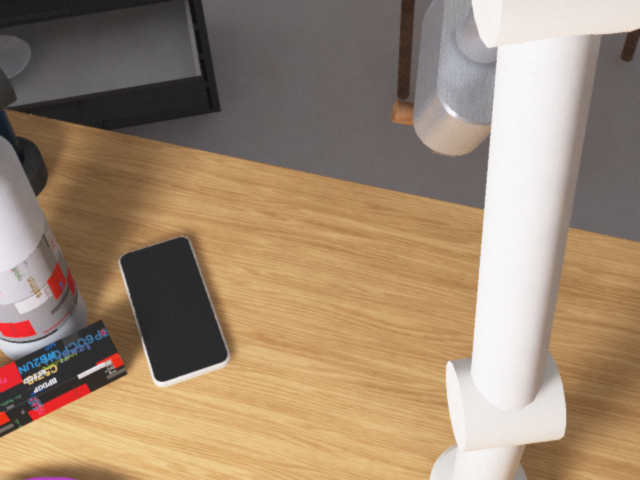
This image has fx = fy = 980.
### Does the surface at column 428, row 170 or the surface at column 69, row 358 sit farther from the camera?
the surface at column 428, row 170

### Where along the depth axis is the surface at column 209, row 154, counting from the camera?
about 104.6 cm

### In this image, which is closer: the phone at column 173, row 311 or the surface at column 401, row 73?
the phone at column 173, row 311

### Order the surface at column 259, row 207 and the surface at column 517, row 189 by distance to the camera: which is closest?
the surface at column 517, row 189

